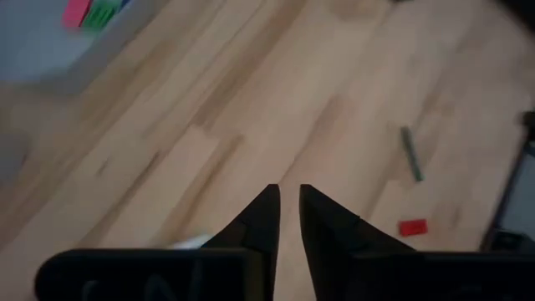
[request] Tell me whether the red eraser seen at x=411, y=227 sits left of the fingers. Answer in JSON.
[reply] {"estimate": false}
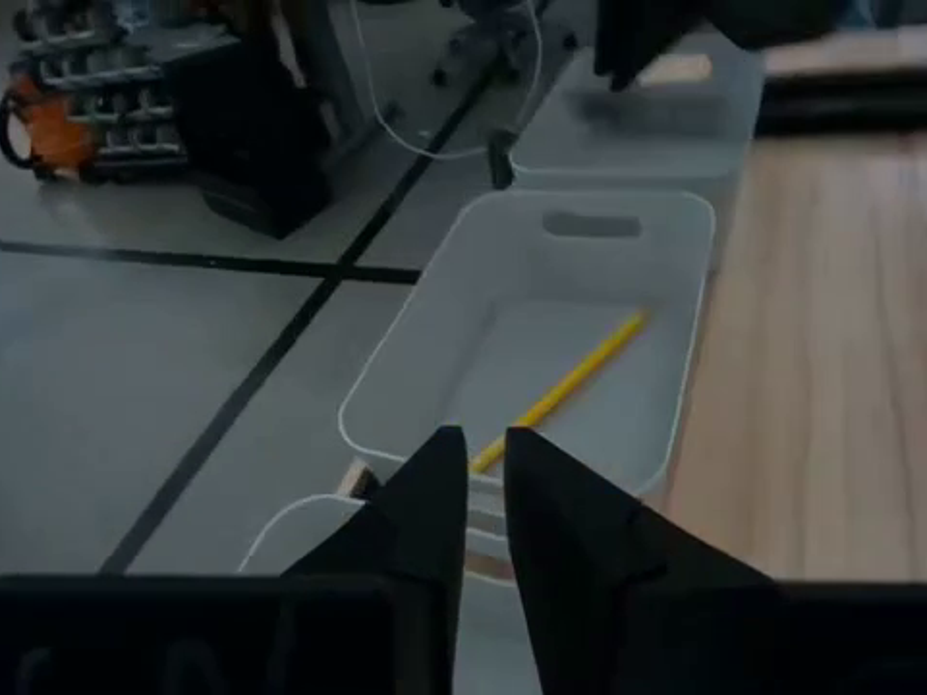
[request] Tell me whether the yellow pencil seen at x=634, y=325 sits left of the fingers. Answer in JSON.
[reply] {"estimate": false}
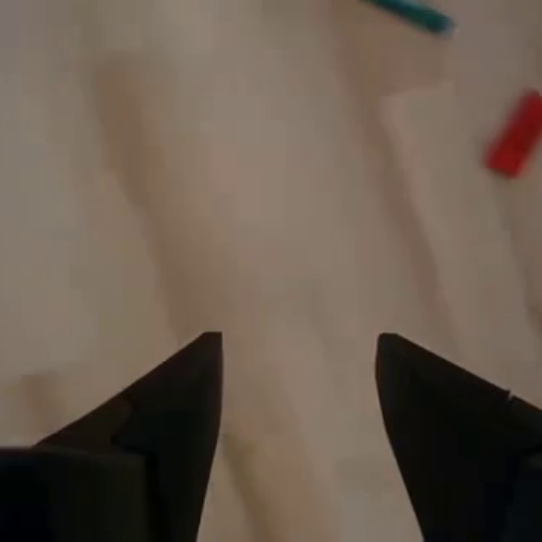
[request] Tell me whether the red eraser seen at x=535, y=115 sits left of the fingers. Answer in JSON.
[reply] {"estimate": false}
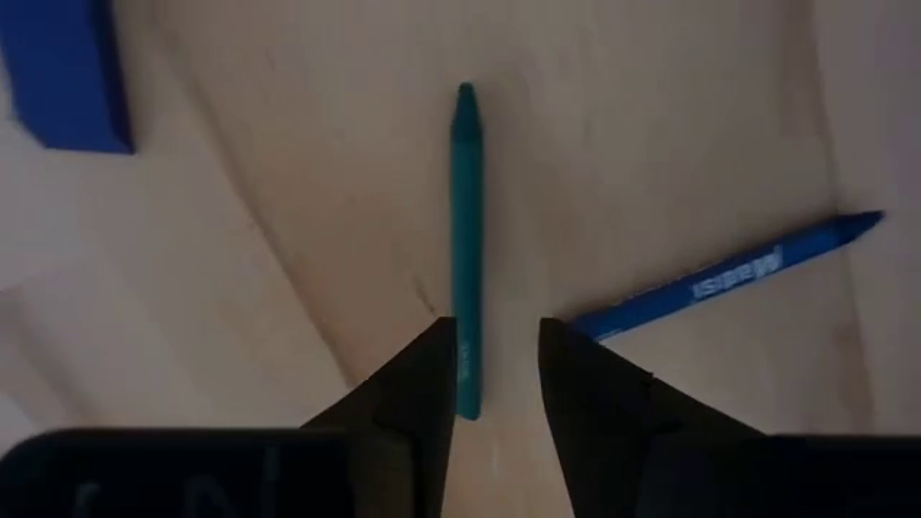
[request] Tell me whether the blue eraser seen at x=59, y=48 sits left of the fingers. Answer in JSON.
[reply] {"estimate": true}
